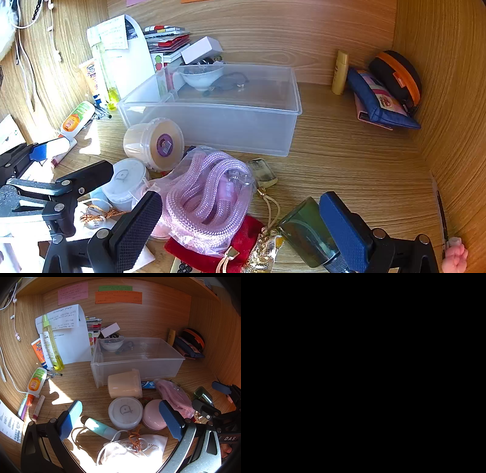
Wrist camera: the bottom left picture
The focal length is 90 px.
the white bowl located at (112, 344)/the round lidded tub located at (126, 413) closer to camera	the round lidded tub
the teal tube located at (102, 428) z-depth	14.7 centimetres
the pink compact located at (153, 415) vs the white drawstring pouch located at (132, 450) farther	the pink compact
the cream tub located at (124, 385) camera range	18.2 centimetres
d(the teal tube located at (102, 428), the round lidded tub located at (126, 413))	5.3 centimetres
